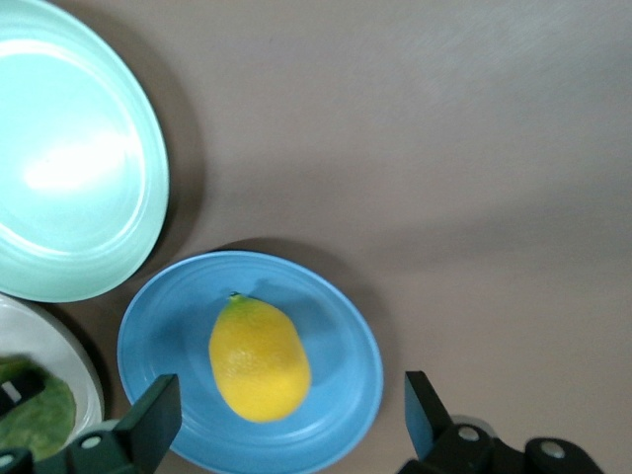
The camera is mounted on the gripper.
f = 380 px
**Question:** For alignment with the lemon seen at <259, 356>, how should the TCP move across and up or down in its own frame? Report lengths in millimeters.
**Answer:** left: 25 and down: 21

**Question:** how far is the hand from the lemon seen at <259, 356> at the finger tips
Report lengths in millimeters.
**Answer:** 77

